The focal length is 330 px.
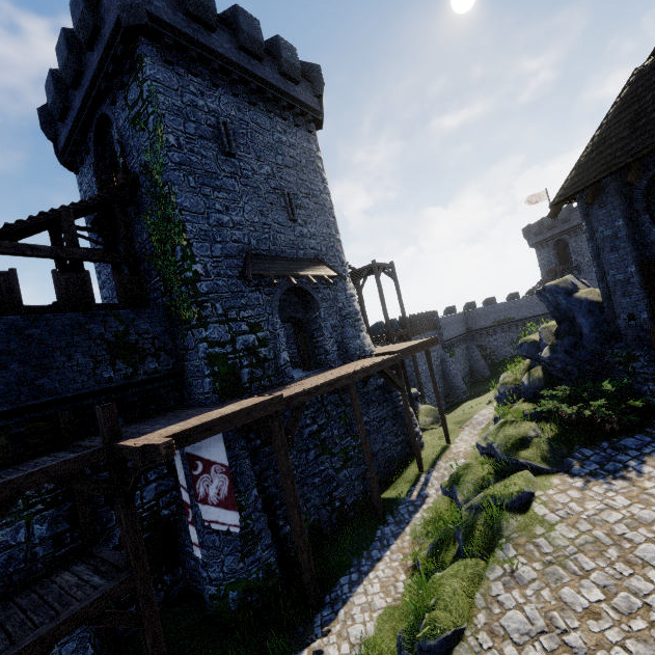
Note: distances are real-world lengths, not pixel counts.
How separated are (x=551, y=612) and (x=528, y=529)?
1.79m

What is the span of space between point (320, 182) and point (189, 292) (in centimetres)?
1076

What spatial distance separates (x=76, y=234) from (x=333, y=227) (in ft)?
39.3

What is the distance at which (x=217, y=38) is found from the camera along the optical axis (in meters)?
14.4

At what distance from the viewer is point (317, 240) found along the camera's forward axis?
1767 cm

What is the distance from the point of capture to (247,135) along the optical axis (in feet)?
50.3

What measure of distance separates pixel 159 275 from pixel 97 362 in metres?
4.22

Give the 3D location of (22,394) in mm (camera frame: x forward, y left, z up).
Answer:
(9259, 8499, -1883)

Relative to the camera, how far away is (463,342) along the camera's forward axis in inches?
1608

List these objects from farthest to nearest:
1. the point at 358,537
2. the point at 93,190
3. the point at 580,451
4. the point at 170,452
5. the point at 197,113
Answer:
the point at 93,190, the point at 197,113, the point at 358,537, the point at 580,451, the point at 170,452

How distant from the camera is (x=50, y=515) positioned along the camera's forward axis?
9.59 m

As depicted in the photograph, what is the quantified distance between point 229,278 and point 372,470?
9337 mm

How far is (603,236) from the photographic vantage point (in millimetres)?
10985

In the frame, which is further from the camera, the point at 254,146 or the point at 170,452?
the point at 254,146

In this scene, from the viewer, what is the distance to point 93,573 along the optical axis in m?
8.40

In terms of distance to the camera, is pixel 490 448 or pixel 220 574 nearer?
pixel 220 574

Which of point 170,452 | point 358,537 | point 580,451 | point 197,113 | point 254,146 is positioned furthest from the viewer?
point 254,146

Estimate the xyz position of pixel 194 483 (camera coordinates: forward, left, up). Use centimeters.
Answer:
(799, 320, -375)

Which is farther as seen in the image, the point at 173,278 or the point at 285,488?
the point at 173,278

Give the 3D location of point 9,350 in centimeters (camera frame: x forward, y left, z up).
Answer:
(925, 883, -64)

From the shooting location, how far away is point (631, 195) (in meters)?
10.2

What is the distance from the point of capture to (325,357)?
16.8 meters

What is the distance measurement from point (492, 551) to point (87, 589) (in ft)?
30.6
